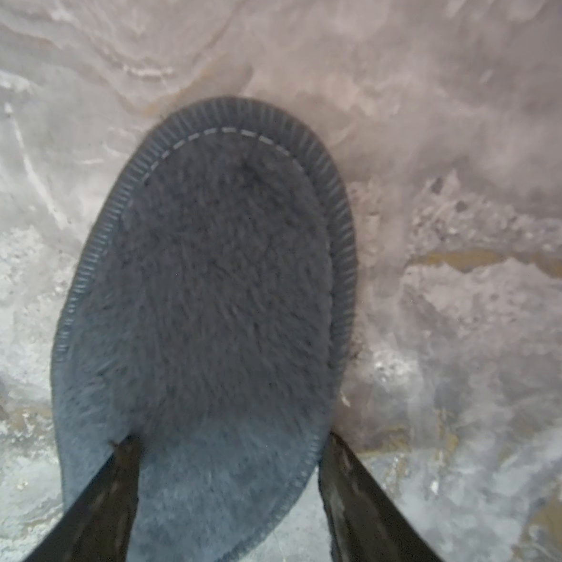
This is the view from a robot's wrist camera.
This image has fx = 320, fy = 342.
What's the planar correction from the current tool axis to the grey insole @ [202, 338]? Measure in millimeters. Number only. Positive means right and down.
-9, -36
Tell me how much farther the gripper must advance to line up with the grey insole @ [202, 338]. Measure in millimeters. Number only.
5
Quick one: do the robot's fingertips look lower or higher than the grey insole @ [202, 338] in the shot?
lower
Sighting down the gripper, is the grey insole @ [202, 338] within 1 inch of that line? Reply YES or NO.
NO
